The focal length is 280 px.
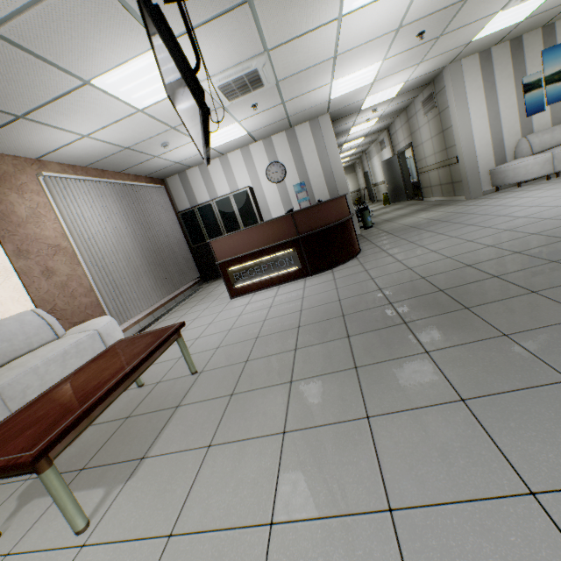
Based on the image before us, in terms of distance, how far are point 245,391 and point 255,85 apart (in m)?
4.54

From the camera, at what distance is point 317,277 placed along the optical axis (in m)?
4.91

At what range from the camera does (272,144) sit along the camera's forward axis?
7.74m

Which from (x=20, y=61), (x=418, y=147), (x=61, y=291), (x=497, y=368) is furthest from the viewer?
(x=418, y=147)

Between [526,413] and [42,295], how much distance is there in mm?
5296

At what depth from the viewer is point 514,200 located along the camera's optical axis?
5645 millimetres

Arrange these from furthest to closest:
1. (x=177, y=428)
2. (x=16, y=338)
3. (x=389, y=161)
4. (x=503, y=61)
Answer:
(x=389, y=161)
(x=503, y=61)
(x=16, y=338)
(x=177, y=428)

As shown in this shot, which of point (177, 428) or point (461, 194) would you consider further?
point (461, 194)

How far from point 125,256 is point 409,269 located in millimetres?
5237

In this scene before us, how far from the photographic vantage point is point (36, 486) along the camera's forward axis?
1959mm

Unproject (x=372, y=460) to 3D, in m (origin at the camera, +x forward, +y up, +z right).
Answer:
(1.33, -0.85, 0.43)

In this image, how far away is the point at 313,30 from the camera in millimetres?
3650

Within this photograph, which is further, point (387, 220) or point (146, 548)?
point (387, 220)

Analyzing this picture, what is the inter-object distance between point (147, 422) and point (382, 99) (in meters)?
9.16

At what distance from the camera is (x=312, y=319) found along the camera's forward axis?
319cm

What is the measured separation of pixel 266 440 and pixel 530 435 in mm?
1280

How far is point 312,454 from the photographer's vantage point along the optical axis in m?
1.47

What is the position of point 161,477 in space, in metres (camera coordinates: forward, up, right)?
(1.66, -1.16, -0.70)

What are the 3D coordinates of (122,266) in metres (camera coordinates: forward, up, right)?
(5.52, 0.27, -3.11)

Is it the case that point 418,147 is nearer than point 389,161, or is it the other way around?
point 418,147

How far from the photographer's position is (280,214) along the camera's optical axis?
8.21 metres

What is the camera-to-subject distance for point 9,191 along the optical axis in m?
4.00

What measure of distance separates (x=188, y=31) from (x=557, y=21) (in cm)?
886
